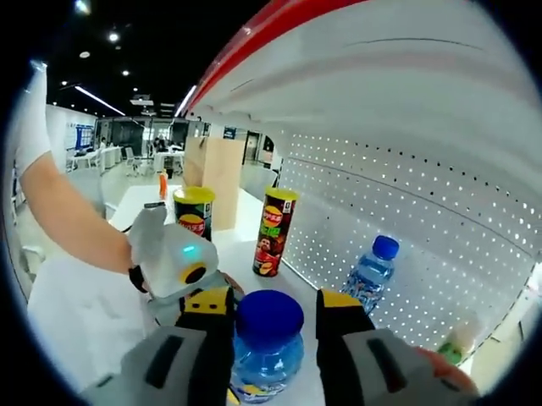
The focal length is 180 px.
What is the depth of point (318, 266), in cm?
42.3
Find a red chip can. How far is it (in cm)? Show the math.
Position in the image: (279, 203)
Opposite edges: (259, 230), (286, 234)
Size in the image = √((286 − 259)² + (234 − 230)²) = 27 px
Real size ≈ 5.8 cm
Distance from the camera = focal length × real size / size in the image = 180 × 5.8 / 27 = 38.7 cm
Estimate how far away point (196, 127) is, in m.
6.412
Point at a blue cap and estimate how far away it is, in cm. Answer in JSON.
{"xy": [269, 319], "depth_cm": 7.5}
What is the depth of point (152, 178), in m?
4.320
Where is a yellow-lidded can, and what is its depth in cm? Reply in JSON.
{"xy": [192, 200], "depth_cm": 23.7}
